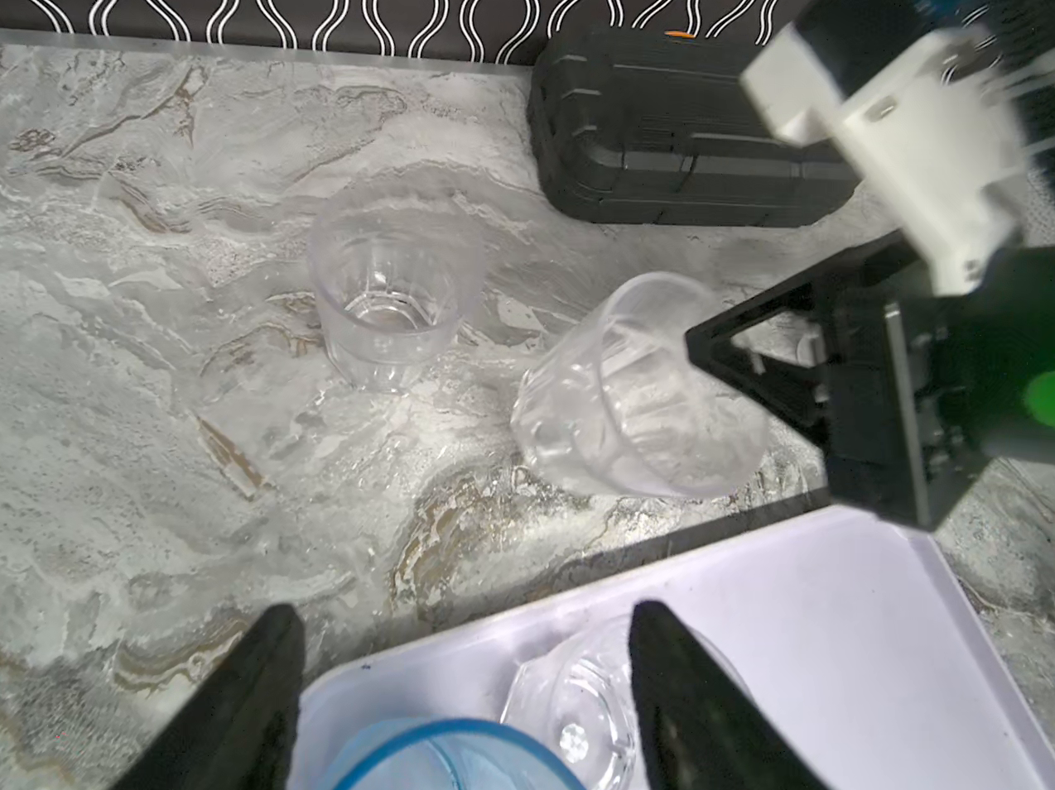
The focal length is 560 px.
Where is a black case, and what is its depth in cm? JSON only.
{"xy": [652, 141], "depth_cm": 37.2}
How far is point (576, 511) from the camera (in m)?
0.31
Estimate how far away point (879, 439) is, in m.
0.16
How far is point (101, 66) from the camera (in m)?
0.39
